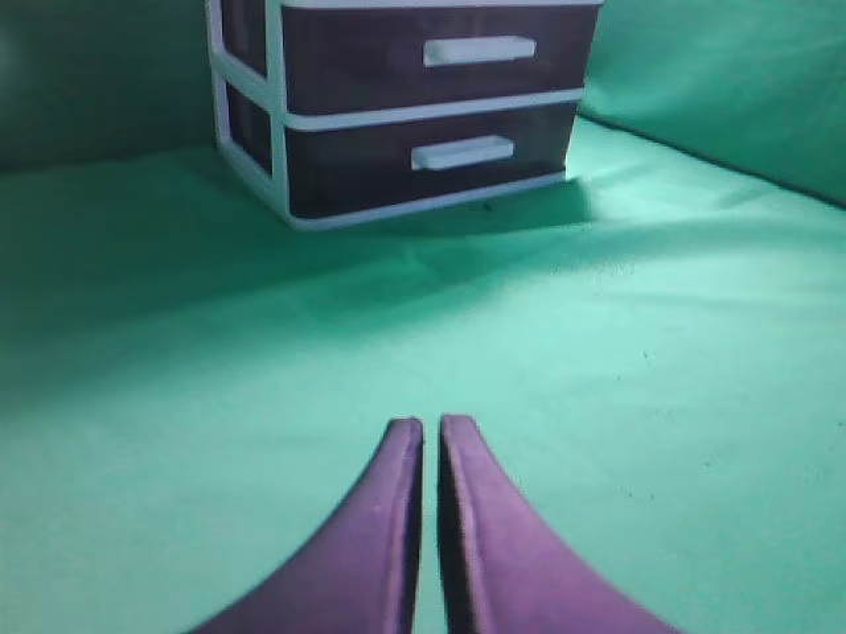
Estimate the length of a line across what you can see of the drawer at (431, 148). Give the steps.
True size ≈ 7.7 cm
Opposite edges: (428, 119), (436, 196)
Apparent size = √((436 − 428)² + (196 − 119)²) = 77 px
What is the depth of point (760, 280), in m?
0.57
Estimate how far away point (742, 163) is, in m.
0.79
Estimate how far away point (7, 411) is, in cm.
36.6
